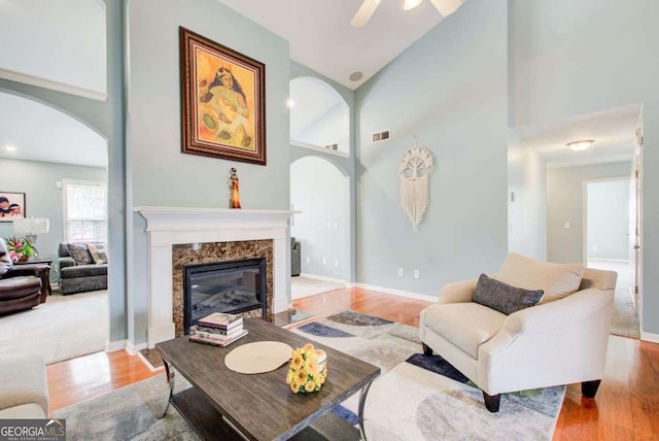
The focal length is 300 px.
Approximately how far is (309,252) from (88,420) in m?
4.85

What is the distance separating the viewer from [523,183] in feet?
15.2

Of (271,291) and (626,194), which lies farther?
(626,194)

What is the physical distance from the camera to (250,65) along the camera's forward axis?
145 inches

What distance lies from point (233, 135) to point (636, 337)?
4.79 meters

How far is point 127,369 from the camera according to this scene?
2.54 meters

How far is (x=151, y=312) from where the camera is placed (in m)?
2.90

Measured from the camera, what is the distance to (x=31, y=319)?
12.2ft

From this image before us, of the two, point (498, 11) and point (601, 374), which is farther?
point (498, 11)

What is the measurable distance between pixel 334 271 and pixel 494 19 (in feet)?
15.2

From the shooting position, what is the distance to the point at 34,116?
13.9 ft

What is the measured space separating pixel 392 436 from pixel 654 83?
13.5ft

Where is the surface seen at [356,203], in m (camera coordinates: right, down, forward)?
(0.49, -0.31, 5.48)

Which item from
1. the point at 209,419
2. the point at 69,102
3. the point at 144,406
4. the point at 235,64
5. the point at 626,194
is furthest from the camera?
the point at 626,194

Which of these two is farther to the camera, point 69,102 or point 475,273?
point 475,273

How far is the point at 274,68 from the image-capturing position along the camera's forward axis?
12.9 feet

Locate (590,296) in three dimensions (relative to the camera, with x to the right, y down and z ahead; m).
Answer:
(1.72, 0.50, 2.00)

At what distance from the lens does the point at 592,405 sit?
201cm

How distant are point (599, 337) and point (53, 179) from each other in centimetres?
817

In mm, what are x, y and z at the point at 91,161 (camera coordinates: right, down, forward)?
(-4676, -1161, 5973)

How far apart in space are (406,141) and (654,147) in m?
2.73

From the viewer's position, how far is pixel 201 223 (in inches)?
125

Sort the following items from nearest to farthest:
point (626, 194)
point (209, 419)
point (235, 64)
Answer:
point (209, 419)
point (235, 64)
point (626, 194)
